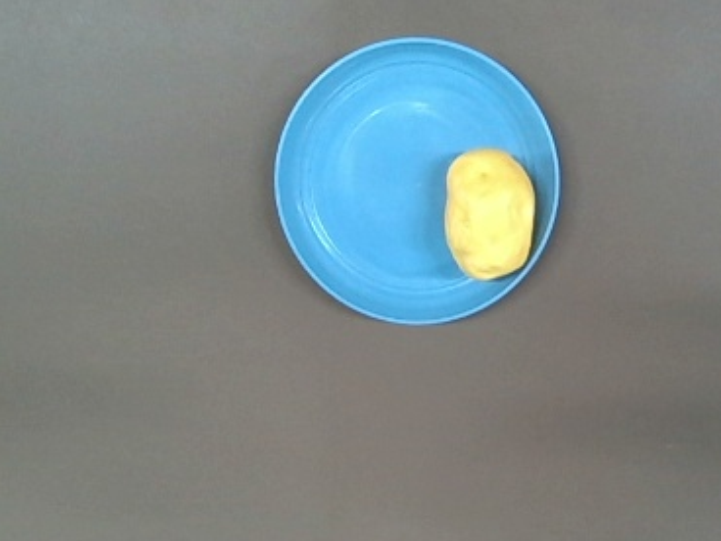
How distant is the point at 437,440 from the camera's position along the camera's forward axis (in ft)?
1.960

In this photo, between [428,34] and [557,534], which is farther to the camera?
[557,534]

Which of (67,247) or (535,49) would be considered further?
(67,247)

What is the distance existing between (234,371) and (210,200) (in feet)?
0.437

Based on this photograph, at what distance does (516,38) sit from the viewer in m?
0.532

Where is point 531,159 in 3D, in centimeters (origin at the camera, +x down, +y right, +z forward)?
(-7.9, 12.3, 53.9)

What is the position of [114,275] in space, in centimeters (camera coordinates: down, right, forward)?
(0.5, -18.5, 59.8)

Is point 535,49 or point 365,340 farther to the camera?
point 365,340

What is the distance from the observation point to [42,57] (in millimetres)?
571

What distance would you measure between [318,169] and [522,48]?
168mm

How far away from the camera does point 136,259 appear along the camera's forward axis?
594 mm

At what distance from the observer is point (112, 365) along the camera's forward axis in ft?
2.012

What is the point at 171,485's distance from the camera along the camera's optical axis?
629mm

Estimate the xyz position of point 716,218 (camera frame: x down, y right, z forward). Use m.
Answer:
(-0.039, 0.263, 0.540)

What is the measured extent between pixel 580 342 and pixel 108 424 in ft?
1.248

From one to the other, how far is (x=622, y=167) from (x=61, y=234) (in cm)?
42.0

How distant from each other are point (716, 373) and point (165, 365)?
0.431 m

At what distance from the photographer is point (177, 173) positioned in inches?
22.72

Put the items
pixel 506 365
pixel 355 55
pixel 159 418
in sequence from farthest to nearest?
pixel 159 418
pixel 506 365
pixel 355 55

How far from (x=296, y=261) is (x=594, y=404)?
0.842 feet

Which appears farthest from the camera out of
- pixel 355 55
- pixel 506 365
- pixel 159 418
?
pixel 159 418

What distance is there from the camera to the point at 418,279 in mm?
568

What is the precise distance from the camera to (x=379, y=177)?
1.833 ft
